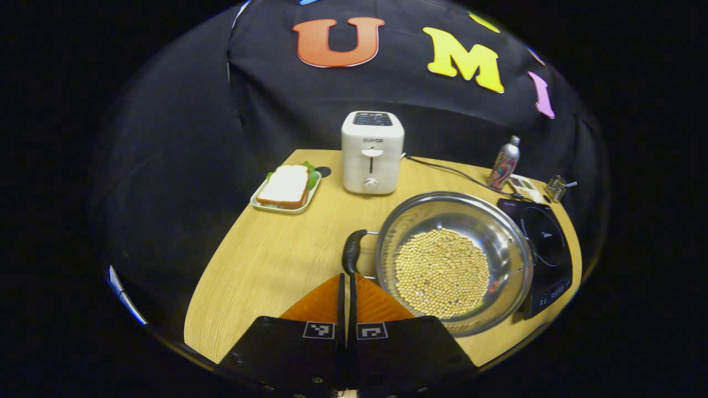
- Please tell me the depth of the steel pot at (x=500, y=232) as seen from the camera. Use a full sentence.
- The steel pot at (x=500, y=232) is at a depth of 23.4 centimetres.
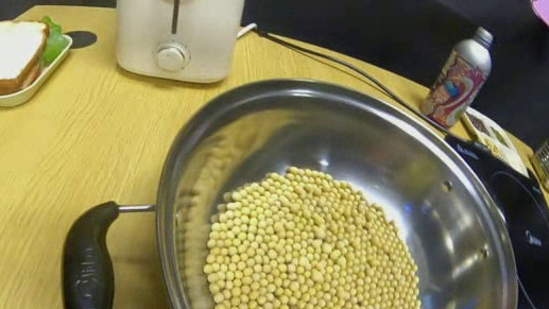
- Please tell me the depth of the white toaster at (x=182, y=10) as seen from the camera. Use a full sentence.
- The white toaster at (x=182, y=10) is at a depth of 27.5 centimetres.
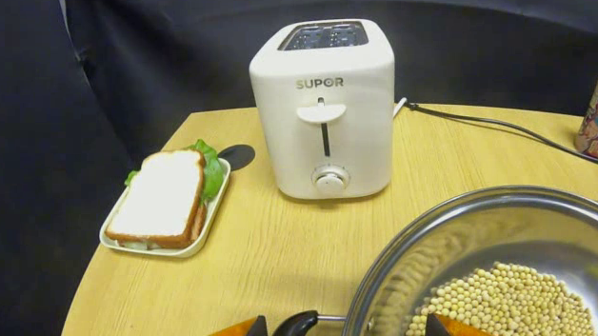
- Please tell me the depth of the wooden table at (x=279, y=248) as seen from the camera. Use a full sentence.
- The wooden table at (x=279, y=248) is at a depth of 26.7 centimetres.
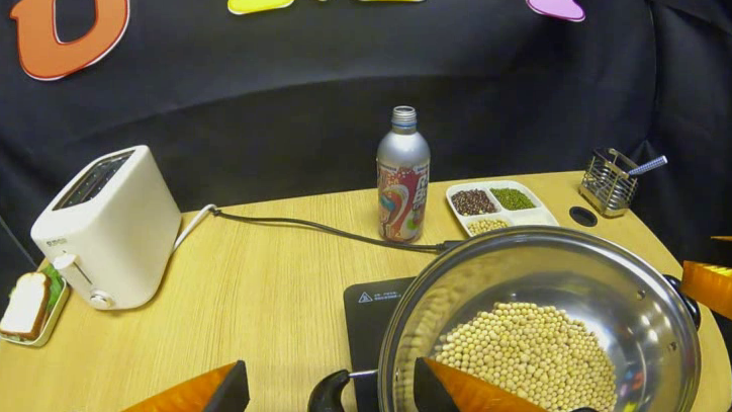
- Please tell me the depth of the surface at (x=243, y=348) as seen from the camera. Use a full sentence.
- The surface at (x=243, y=348) is at a depth of 29.0 centimetres.
